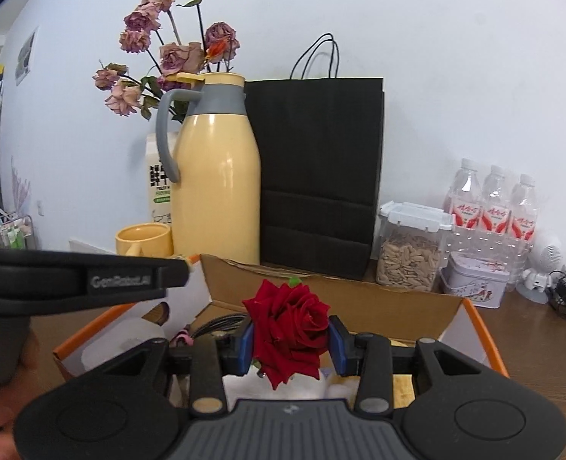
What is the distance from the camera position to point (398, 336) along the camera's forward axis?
29.7 centimetres

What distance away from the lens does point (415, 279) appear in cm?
40.2

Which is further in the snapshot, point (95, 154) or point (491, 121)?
point (95, 154)

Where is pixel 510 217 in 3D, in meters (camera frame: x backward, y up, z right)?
(-0.395, 0.034, 0.414)

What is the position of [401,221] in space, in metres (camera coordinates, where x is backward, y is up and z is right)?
(-0.387, 0.014, 0.171)

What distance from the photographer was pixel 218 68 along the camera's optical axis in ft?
1.383

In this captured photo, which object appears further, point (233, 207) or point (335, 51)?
point (335, 51)

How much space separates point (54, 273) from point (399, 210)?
1.385 ft

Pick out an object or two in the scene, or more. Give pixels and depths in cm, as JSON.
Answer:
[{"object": "red rose", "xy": [288, 331], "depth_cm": 12.3}]

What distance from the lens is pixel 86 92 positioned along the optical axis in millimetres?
780

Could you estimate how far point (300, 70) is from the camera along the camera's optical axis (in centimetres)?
51.7

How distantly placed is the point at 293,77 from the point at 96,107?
0.727 m

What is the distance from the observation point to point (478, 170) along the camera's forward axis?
41.4 cm

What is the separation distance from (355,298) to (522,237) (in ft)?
1.208

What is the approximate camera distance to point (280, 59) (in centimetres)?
52.5

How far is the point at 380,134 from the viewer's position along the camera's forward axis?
0.388 m

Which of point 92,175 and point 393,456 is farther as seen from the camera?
point 92,175

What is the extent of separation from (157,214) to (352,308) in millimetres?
397
